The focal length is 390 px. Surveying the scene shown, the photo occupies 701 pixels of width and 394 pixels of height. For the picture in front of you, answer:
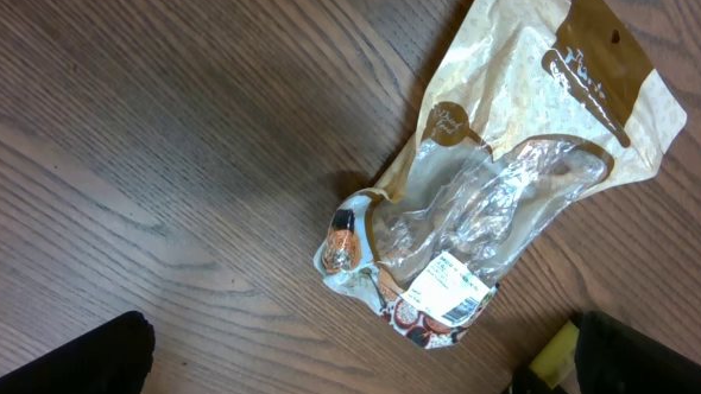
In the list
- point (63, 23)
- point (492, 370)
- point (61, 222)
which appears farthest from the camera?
point (492, 370)

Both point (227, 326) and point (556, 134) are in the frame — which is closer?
point (556, 134)

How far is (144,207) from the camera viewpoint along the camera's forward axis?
223 mm

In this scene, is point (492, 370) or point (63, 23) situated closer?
point (63, 23)

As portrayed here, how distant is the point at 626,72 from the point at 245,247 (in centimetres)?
23.9

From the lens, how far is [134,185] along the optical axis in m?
0.218

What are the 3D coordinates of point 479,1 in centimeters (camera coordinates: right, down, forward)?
(6.1, -9.2, 18.0)

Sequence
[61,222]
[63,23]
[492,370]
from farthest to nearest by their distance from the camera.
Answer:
[492,370]
[61,222]
[63,23]

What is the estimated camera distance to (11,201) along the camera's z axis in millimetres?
215

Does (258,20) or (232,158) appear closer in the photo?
(258,20)

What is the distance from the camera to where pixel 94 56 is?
0.192 meters

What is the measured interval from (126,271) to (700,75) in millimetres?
365

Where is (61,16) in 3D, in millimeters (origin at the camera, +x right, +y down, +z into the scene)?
(-138, -87, 185)

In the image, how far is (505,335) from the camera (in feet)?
0.929

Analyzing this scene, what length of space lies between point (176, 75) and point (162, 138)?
35mm

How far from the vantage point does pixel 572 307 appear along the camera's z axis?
0.915ft

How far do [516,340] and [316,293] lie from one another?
0.512 ft

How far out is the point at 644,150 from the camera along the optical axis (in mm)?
212

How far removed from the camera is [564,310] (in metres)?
0.083

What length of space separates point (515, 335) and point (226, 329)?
20.8 centimetres

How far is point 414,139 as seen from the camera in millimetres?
211

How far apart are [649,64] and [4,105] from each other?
1.142ft

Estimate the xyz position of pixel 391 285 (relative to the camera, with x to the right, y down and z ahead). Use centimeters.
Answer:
(2.4, 5.1, 22.3)
